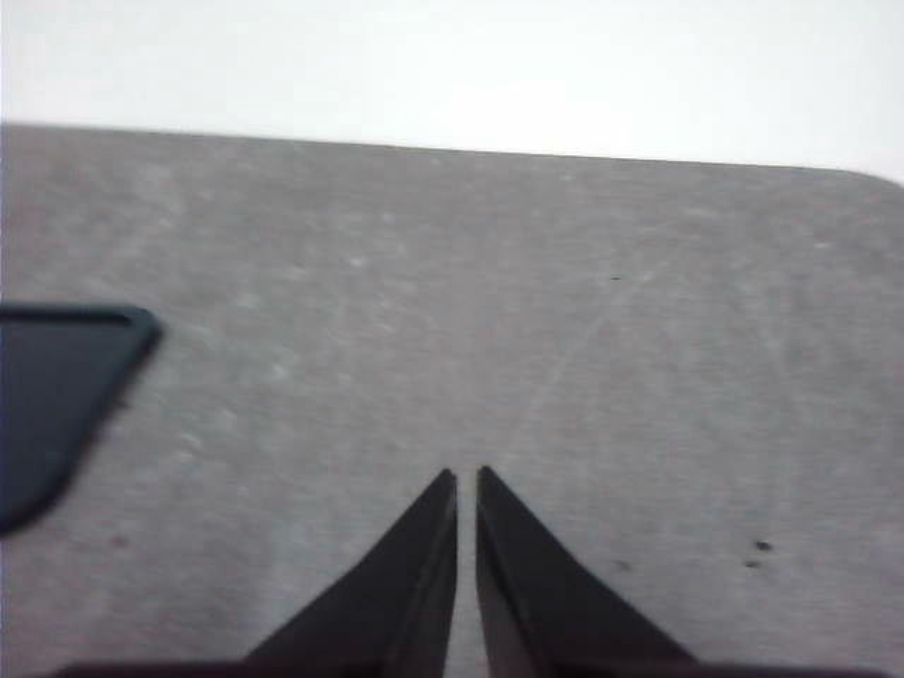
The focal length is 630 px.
which way to nudge the arm for the black tray located at [55, 383], left or right
left
Report the distance the black tray located at [55, 383] lies ahead of the fingertips along the gripper's heading.
186 mm
